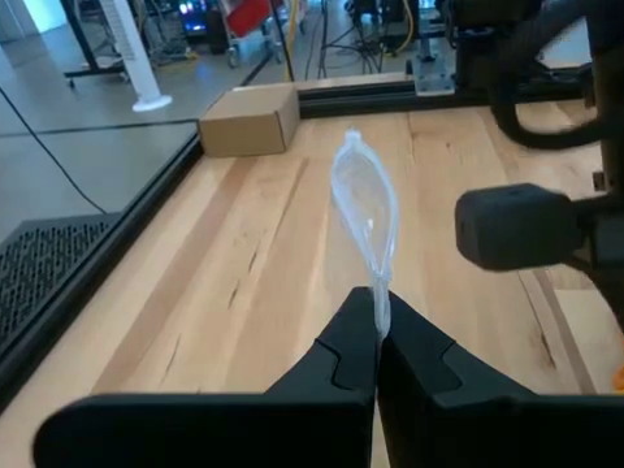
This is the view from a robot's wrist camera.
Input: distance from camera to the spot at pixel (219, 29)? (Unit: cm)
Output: 363.7
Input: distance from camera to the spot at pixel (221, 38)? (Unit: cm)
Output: 366.0
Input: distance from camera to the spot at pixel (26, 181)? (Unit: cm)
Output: 245.7
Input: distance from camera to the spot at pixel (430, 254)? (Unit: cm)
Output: 33.4
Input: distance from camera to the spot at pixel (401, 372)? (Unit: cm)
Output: 7.2
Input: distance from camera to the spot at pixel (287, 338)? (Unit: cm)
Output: 28.8
